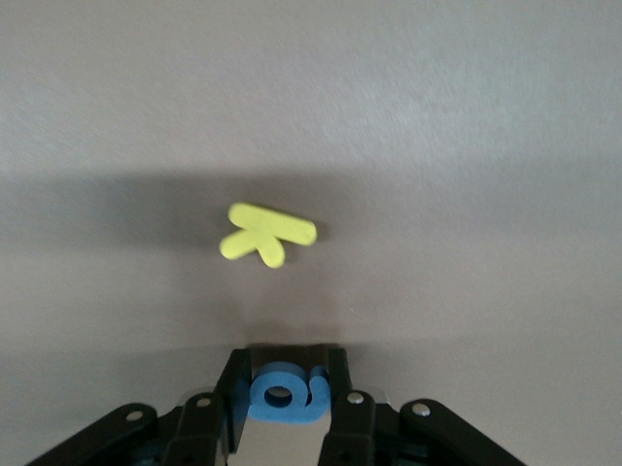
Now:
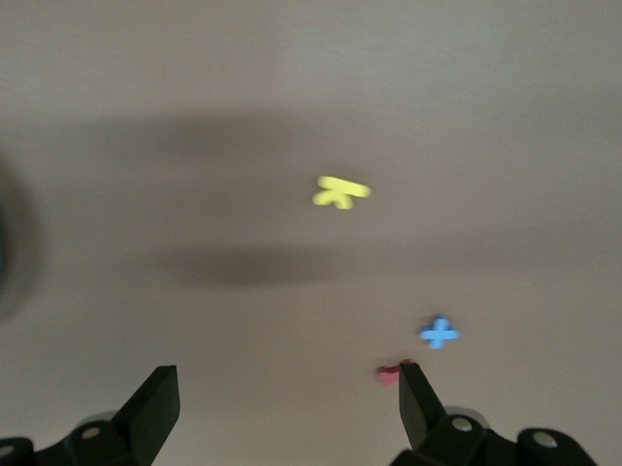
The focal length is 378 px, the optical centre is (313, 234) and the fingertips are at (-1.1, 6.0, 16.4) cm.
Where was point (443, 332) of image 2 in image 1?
out of view
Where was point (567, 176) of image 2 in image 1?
out of view
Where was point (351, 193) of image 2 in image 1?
[286, 237]
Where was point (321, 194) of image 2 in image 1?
[234, 239]
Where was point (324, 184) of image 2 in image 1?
[239, 220]
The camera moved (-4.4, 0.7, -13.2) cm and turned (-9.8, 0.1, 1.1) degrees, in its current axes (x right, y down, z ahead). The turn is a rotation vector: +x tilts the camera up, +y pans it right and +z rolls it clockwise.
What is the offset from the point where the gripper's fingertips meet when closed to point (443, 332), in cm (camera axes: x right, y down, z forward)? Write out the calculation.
Same point in image 1: out of view, so can't triangulate
Estimated depth: about 31.4 cm
Right of the camera = (x - centre x) * depth / focal length = (443 - 313) * 31.4 / 378 = 10.8 cm
Down from the camera = (y - centre y) * depth / focal length = (332 - 234) * 31.4 / 378 = 8.1 cm
Offset = (right, down, depth) - fingertips = (10.8, 8.1, 31.4) - (-1.1, 6.0, 16.4) = (11.9, 2.1, 15.0) cm
Between the fingers? no
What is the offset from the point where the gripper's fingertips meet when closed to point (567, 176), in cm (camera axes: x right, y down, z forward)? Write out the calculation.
Same point in image 1: out of view, so can't triangulate
Estimated depth: about 27.5 cm
Right of the camera: about 18.7 cm
Down from the camera: about -4.3 cm
Offset = (right, down, depth) - fingertips = (18.7, -4.3, 27.5) - (-1.1, 6.0, 16.4) = (19.8, -10.3, 11.1) cm
Between the fingers? no
